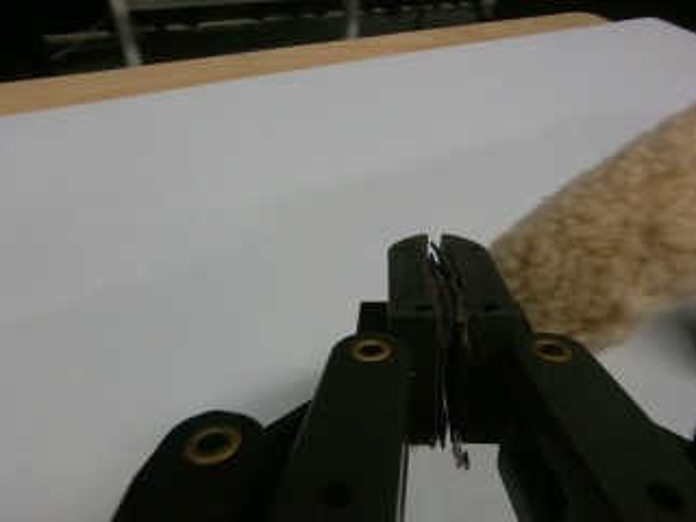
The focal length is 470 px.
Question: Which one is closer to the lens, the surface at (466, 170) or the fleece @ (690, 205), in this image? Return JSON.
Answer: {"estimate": "fleece @ (690, 205)"}

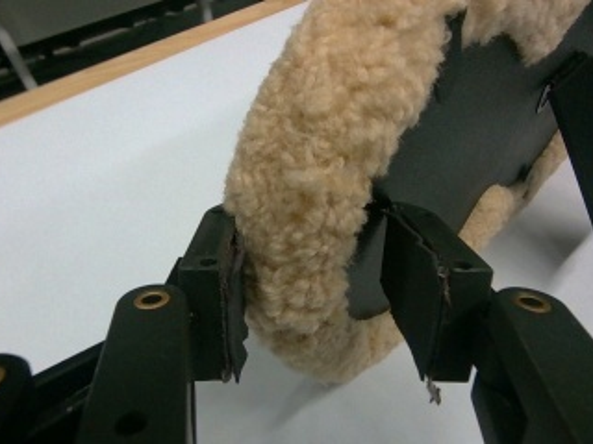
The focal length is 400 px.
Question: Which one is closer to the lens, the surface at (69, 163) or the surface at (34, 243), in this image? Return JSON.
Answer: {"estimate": "surface at (34, 243)"}

